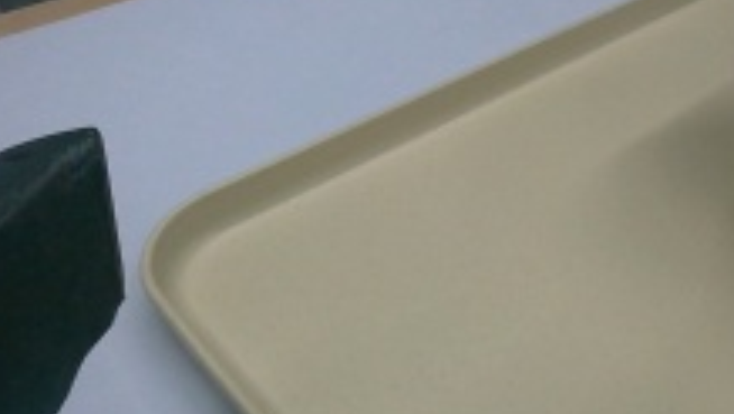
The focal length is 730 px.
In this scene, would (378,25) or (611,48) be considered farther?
(378,25)

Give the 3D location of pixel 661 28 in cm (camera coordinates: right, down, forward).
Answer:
(13.6, -8.2, 32.9)

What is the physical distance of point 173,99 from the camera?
31.3cm

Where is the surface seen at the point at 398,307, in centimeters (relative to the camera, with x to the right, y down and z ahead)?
(0.9, 2.7, 19.8)

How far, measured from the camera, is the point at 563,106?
10.97 inches

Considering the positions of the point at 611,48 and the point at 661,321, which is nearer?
the point at 661,321

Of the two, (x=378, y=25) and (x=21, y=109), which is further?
(x=378, y=25)

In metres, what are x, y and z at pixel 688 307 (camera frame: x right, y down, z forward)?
(0.085, 0.027, 0.189)

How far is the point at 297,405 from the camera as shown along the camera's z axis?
6.90 inches

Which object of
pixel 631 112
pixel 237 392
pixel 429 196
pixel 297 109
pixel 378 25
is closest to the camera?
pixel 237 392

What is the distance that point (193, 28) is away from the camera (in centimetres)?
37.7

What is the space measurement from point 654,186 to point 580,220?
0.032 meters

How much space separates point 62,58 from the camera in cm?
35.7

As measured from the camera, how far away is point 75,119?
0.306 meters

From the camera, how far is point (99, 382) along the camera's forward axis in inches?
7.39

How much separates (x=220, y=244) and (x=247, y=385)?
0.059 meters

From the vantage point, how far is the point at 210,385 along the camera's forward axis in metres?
0.184

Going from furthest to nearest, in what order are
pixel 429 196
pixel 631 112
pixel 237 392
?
pixel 631 112 → pixel 429 196 → pixel 237 392

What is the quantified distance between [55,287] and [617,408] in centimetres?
13.1

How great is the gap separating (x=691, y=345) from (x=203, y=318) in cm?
12.7

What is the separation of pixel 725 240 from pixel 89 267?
7.29 inches

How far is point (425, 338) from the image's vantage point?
0.189 metres

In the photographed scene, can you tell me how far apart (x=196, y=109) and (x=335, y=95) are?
2.25 inches
